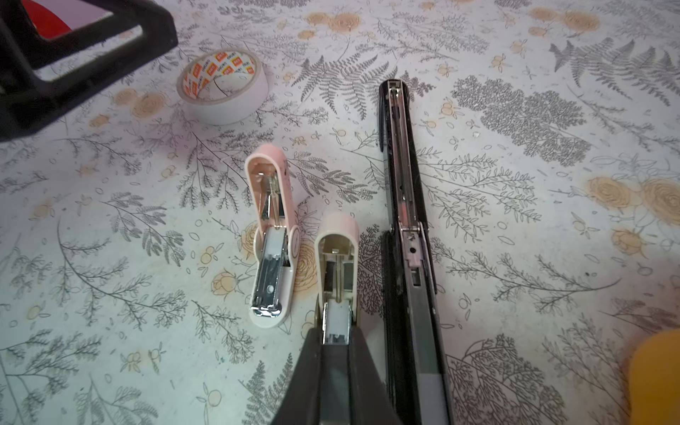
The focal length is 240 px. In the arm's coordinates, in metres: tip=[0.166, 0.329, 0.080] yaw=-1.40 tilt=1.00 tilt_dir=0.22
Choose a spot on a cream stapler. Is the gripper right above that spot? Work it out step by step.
Cream stapler: pixel (337, 243)
Where the gripper would land: (333, 342)
Gap right in the picture: about 0.002 m
Gap up in the picture: about 0.043 m
Picture right, in the arm's axes = (cos(yaw), sin(yaw)) = (cos(-1.40), sin(-1.40)) = (0.170, -0.985)
Picture up, in the arm's axes = (-sin(yaw), cos(yaw)) = (0.985, 0.170)
Move = gap right * picture right + gap up * picture up = 0.002 * (0.170, -0.985) + 0.043 * (0.985, 0.170) = (0.043, 0.005) m
Goal = tip + move = (0.166, 0.329) + (0.043, 0.005) = (0.209, 0.334) m
Length of the move = sqrt(0.043^2 + 0.005^2) = 0.043 m
Lined up (within 0.02 m)? 0.043 >= 0.02, so no
